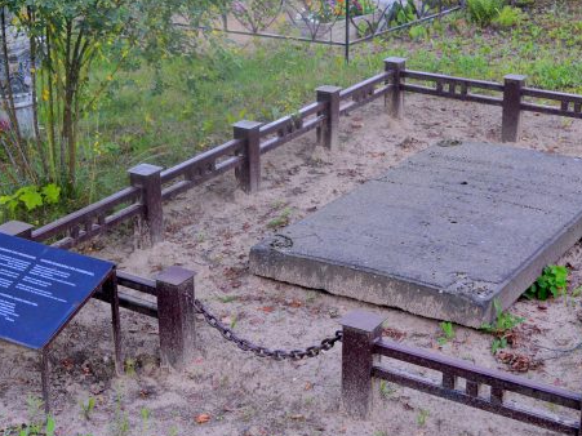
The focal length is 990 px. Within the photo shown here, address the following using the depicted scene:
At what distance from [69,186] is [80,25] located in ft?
4.18

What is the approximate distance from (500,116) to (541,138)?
0.71m

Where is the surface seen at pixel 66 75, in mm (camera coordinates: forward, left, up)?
(6882, 1530, 977)

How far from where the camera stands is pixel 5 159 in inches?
315

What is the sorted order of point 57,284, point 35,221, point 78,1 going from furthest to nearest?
point 35,221 → point 78,1 → point 57,284

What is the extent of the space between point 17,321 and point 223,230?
2398 mm

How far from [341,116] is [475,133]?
4.09ft

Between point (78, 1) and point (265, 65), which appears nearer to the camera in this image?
point (78, 1)

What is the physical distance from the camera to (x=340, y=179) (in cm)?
778

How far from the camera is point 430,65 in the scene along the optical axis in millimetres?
10323

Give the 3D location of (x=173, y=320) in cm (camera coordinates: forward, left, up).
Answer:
(500, 58, -51)

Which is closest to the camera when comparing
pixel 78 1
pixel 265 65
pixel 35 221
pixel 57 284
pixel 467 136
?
pixel 57 284

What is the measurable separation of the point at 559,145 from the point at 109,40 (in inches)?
162

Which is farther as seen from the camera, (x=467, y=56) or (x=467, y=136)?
(x=467, y=56)

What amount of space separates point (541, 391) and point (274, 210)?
3.46 metres

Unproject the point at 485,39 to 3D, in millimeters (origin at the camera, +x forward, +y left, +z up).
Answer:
(11669, -2329, 2140)

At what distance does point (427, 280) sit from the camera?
18.2ft

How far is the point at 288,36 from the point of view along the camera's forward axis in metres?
11.4

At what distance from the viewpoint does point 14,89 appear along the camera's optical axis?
27.2 ft

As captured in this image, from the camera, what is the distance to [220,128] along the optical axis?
8773mm

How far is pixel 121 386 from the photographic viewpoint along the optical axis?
16.5 feet

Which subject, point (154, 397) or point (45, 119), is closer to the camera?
point (154, 397)

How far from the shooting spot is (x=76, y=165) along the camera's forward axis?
780 cm
